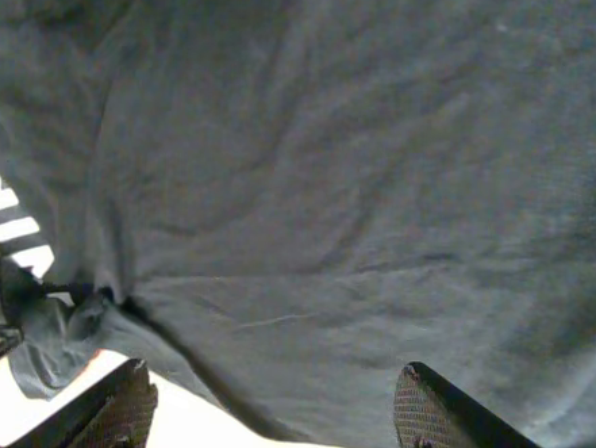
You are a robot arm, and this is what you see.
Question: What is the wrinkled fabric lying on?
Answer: A white surface

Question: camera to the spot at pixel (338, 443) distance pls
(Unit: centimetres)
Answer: 31.8 centimetres

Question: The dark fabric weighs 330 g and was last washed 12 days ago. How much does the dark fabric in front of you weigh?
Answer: 330 g

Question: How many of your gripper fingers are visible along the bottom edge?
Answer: Two

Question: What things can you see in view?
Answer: Dark grey cloth, two gripper fingers, a white surface, and something with white stripes

